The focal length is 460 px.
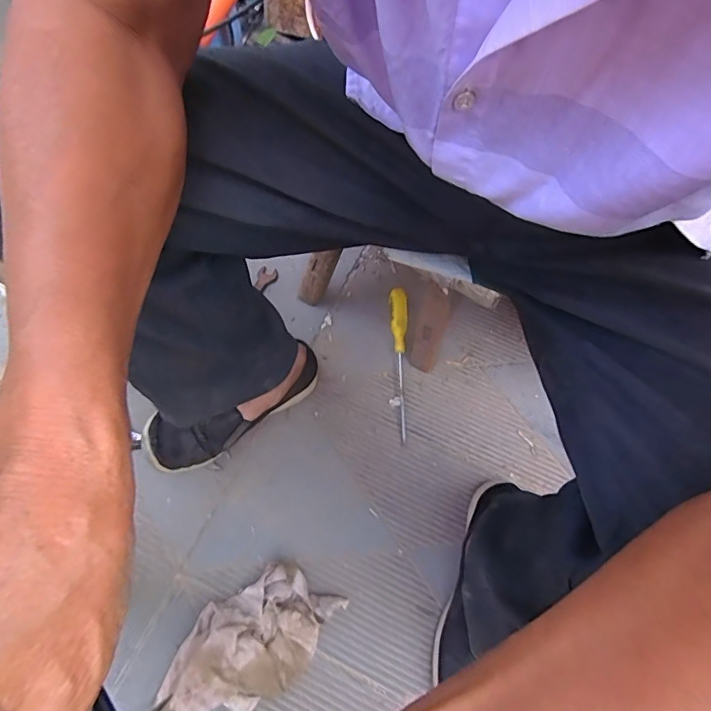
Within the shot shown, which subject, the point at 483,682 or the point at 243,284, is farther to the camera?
the point at 243,284

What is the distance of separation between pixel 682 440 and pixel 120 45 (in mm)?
335

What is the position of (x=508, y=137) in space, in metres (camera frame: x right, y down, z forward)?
(0.079, -0.113, 0.233)

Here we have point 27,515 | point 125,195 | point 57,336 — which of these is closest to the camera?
point 27,515

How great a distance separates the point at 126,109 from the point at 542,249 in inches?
11.60

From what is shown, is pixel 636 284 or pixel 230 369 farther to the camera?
pixel 230 369

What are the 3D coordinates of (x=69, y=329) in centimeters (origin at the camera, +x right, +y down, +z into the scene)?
(-11.0, -1.0, 17.6)

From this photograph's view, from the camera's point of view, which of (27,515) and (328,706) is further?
(328,706)

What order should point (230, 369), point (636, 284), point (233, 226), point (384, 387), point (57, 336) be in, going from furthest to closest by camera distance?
point (384, 387), point (230, 369), point (233, 226), point (636, 284), point (57, 336)

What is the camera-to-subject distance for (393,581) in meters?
0.615

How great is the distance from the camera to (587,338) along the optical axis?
0.298 metres

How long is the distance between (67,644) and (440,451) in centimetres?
56.9

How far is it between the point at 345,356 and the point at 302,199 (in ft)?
1.351

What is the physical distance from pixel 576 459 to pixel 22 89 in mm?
367

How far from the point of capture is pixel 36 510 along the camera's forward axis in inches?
6.12

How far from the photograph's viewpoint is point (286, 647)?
569 mm

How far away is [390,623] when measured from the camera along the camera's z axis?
23.46 inches

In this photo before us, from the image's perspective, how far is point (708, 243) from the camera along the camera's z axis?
290 mm

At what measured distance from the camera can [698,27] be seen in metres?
0.153

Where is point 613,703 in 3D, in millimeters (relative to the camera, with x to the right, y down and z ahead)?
(73, 98, 138)

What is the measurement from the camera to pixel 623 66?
0.182 m

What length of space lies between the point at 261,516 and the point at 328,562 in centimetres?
10.7

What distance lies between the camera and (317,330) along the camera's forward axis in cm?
73.9
